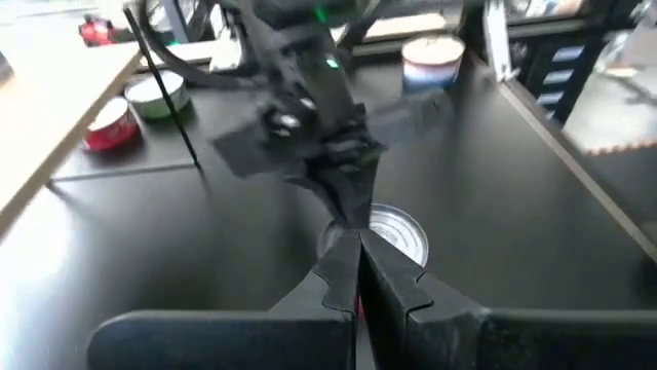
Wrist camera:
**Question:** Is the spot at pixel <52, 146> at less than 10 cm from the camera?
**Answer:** No.

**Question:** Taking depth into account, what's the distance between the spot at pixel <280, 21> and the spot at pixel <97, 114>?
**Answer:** Roughly 16 cm.

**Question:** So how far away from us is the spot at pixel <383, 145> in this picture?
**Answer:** Roughly 19 cm.

